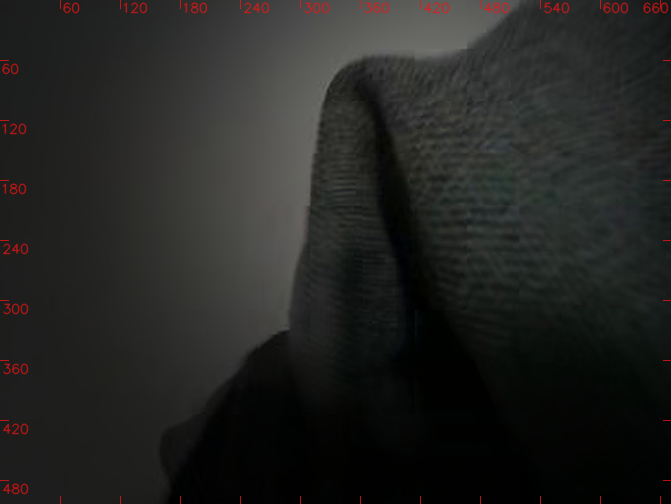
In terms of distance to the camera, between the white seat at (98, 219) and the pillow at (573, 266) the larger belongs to the white seat.
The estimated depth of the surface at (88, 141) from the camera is 8.0 in.
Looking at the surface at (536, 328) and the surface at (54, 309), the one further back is the surface at (54, 309).
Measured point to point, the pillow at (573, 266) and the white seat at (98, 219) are 6.4 in apart.
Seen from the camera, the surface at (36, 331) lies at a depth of 7.0 in.
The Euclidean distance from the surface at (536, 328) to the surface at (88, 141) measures 6.8 in.
